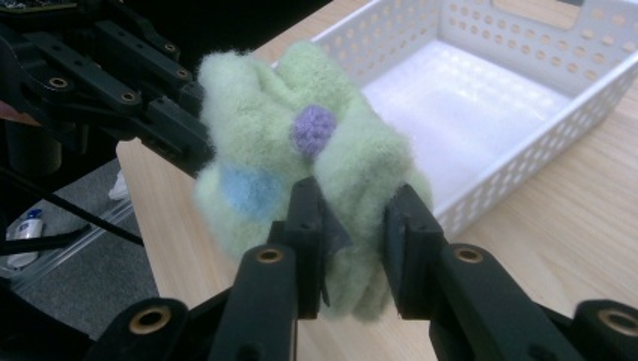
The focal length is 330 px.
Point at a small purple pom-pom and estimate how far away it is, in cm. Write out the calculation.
Pixel: (315, 122)
Edges: (296, 121), (327, 139)
Size in the image = √((327 − 296)² + (139 − 121)²) = 36 px
Physical size ≈ 1.0 cm
Depth = focal length × physical size ÷ size in the image = 330 × 1.0 ÷ 36 = 9.2 cm
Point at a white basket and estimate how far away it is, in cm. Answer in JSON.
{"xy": [492, 83], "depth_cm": 31.8}
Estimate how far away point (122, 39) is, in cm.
15.7
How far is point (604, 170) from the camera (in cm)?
24.3
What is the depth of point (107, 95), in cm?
12.6
